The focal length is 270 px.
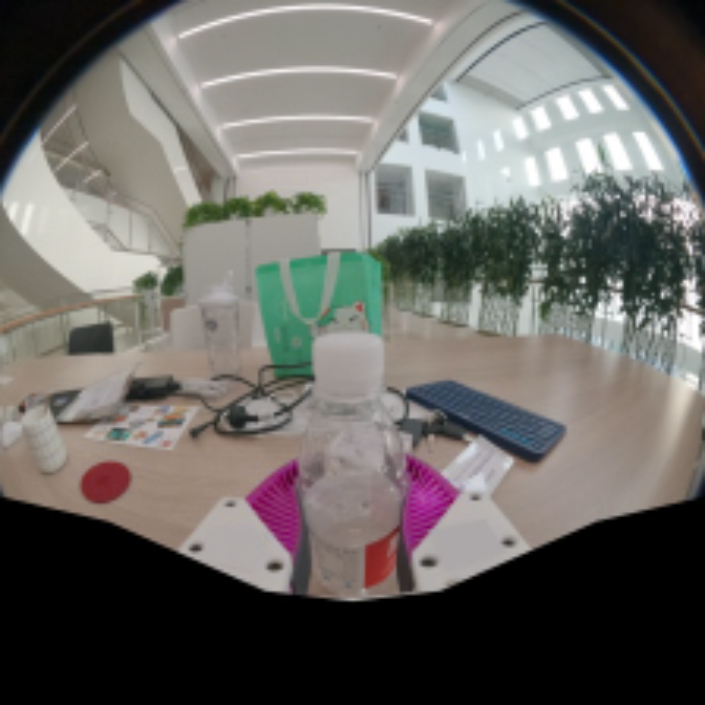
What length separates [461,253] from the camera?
2959mm

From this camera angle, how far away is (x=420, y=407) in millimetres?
440

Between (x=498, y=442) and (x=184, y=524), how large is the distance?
36.9cm

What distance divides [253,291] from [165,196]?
412.1cm

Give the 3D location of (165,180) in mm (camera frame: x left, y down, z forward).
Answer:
(3829, -3444, 3667)

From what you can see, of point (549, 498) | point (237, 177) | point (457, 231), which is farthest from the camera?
point (237, 177)

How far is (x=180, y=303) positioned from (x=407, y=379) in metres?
2.99

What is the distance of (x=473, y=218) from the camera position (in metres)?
2.59

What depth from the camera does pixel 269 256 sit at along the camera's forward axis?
256.1 cm

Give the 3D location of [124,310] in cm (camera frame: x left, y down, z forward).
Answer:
(386.9, -68.9, 333.4)

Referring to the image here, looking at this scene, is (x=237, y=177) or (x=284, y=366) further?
(x=237, y=177)

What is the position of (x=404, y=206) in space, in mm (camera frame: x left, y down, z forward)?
(-1258, -3633, 6148)

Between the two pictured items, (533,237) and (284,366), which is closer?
(284,366)

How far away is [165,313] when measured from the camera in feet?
8.68

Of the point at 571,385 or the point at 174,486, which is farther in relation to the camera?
the point at 571,385

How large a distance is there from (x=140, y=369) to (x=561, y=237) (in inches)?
112.83

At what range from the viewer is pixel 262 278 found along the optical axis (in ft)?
1.78

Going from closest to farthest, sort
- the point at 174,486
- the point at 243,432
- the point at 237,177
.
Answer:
1. the point at 174,486
2. the point at 243,432
3. the point at 237,177

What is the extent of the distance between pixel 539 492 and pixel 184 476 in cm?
38.6

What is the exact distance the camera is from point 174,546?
0.472ft

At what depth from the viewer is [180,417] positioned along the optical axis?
0.38 m

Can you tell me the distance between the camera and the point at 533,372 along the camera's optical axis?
58.2 cm

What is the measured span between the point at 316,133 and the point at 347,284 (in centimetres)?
707.6
